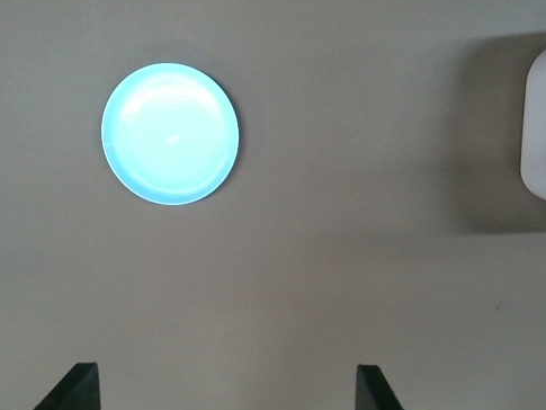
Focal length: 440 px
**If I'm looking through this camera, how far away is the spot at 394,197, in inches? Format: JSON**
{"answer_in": 23.9}

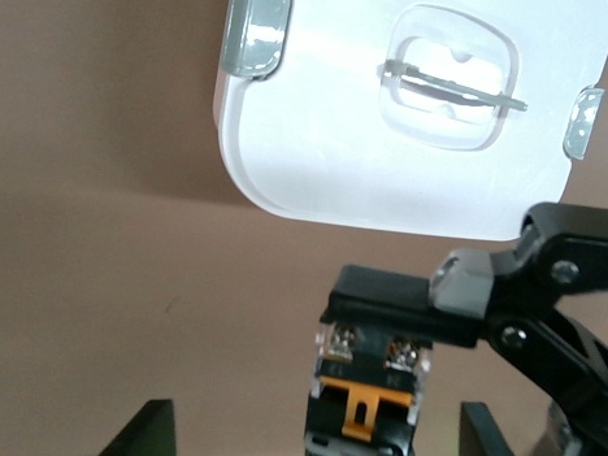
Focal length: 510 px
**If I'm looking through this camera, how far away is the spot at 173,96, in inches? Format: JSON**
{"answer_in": 17.6}

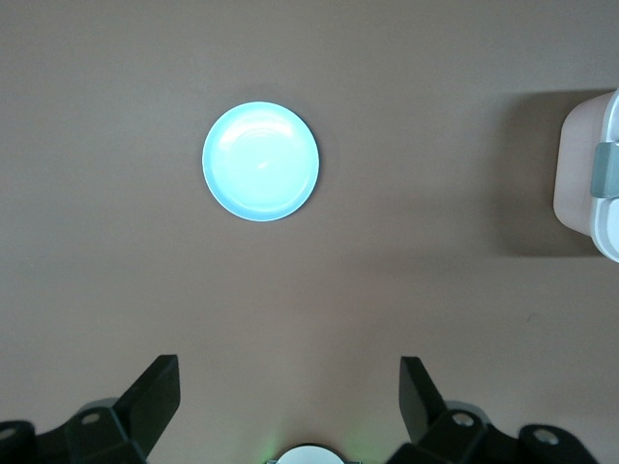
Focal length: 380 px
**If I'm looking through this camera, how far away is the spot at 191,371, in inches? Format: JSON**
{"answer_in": 27.3}

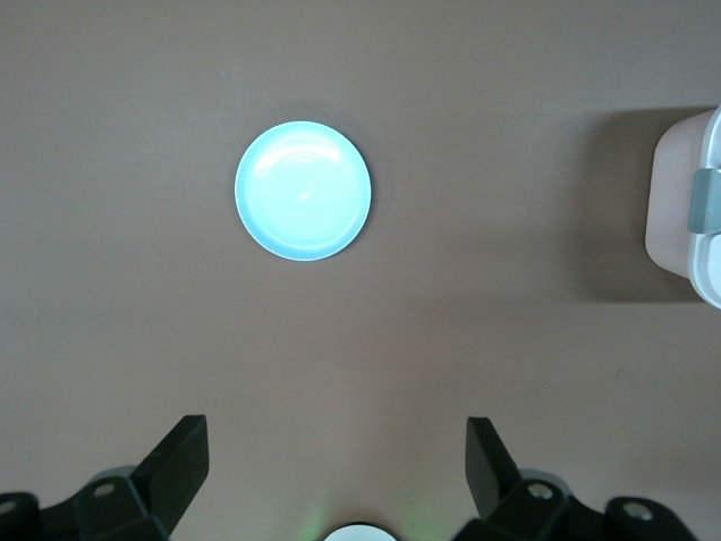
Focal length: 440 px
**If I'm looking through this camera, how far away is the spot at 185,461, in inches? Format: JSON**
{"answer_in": 5.2}

